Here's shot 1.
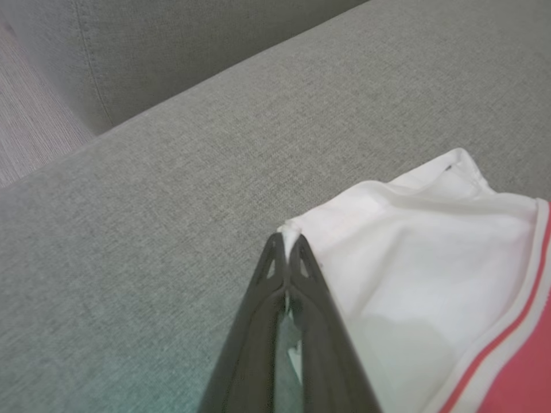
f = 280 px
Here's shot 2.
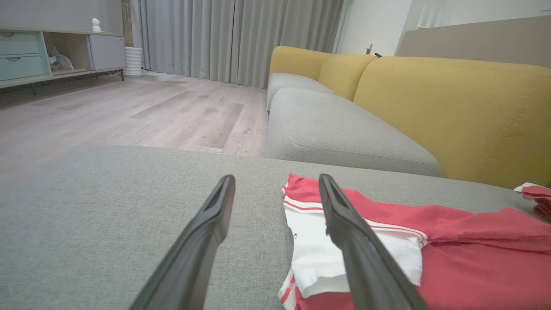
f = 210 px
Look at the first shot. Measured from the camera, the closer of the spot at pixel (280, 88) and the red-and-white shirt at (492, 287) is the red-and-white shirt at (492, 287).
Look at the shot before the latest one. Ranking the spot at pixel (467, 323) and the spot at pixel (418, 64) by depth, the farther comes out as the spot at pixel (418, 64).
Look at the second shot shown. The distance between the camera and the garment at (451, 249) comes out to 8.9 in.
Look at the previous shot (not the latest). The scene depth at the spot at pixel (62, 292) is 3.9 in.
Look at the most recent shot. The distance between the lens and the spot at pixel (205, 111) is 71.7 in.
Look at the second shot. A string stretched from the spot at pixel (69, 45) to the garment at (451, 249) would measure 110.4 in.
